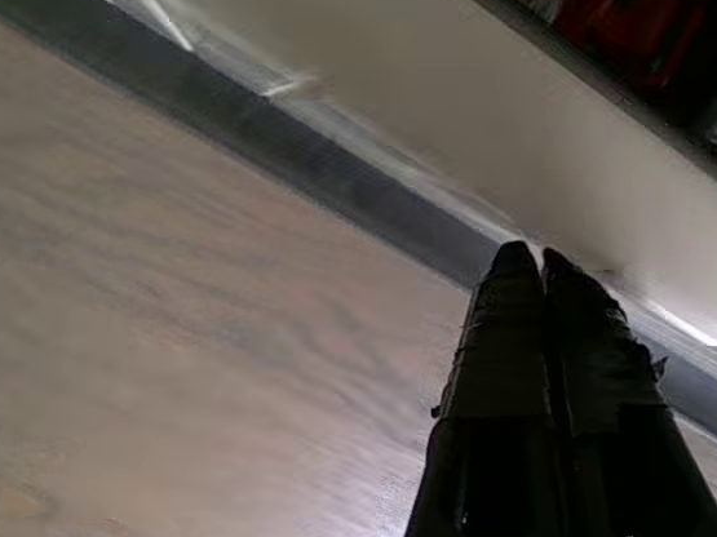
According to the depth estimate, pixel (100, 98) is 19.5 inches from the camera.
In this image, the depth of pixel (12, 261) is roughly 19.8 inches.
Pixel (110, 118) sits 19.6 inches from the camera.
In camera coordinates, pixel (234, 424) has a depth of 21.2 inches.
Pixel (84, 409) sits 20.6 inches from the camera.
